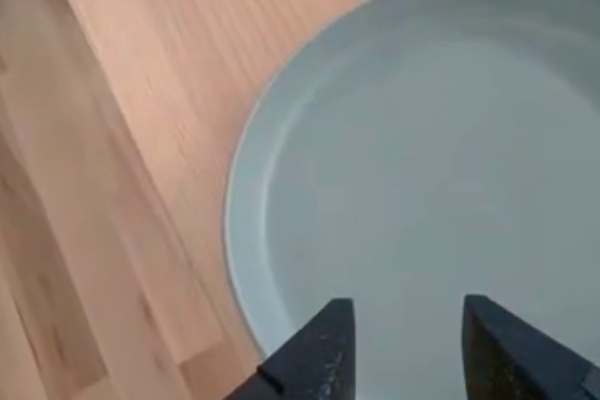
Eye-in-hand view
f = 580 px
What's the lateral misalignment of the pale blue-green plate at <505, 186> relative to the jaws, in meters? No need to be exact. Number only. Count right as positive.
0.05

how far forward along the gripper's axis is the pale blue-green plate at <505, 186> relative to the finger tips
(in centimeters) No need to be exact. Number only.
12

